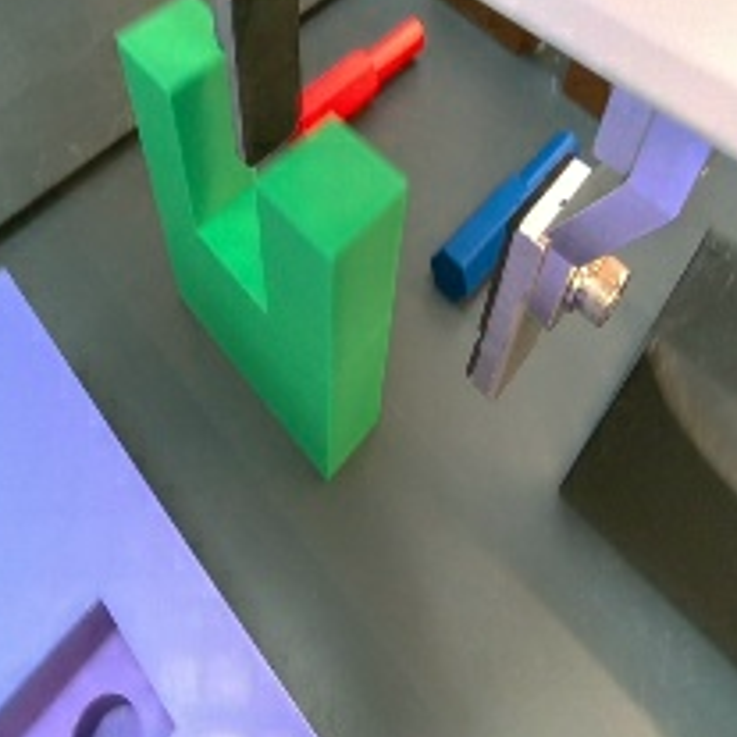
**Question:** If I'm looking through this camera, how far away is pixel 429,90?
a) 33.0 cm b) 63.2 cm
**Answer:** a

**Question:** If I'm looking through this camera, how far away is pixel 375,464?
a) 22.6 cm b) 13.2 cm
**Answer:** a

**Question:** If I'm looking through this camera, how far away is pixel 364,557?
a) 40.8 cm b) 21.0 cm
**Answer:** b

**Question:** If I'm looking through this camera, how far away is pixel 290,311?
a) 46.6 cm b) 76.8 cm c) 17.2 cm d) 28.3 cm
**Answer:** c

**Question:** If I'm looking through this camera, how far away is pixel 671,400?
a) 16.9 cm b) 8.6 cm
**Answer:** a

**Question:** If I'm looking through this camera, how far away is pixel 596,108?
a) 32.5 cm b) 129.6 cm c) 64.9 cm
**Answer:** a

